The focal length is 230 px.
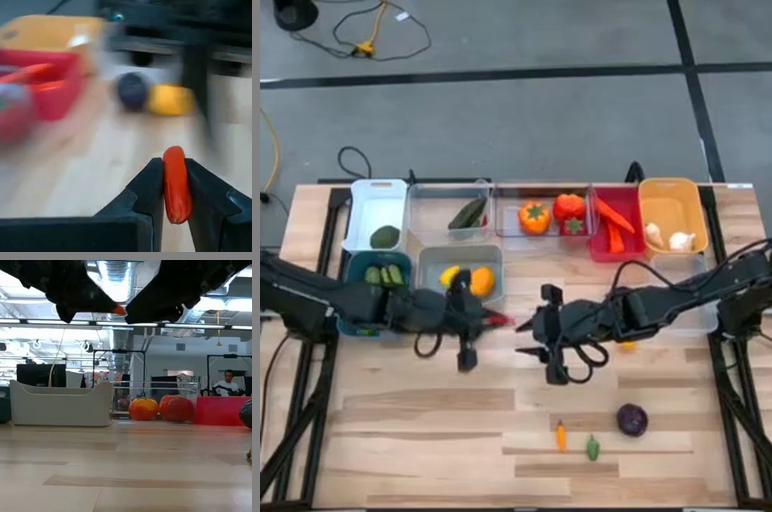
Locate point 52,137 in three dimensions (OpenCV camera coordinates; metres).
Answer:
(-0.118, 0.020, 0.394)

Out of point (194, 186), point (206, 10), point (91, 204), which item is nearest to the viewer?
point (194, 186)

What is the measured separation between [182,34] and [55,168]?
0.905 feet

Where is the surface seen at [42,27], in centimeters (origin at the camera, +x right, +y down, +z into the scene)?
(-19.6, -23.4, 58.0)

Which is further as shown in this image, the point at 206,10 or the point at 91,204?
the point at 91,204

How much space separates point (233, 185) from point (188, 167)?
0.247 m

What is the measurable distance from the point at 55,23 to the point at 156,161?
1.838 feet

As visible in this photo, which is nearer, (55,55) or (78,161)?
(78,161)

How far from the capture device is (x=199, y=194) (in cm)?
7.5

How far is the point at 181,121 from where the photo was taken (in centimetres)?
39.6

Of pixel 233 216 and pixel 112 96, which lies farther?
pixel 112 96

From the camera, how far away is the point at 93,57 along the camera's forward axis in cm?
47.6

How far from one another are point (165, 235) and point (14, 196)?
0.202m

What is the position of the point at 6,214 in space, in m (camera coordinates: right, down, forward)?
(-0.148, 0.111, 0.303)

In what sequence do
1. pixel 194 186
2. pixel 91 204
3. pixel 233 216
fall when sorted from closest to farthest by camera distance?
pixel 233 216, pixel 194 186, pixel 91 204

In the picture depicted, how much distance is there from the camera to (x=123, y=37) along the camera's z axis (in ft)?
0.488

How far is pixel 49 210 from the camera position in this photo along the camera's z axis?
302 mm

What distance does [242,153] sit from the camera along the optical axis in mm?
336

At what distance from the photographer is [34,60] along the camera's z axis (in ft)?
1.558

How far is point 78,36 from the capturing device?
0.564 metres

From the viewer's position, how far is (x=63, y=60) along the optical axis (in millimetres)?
460

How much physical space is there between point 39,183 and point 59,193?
0.035 metres

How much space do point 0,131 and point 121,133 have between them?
0.572 feet
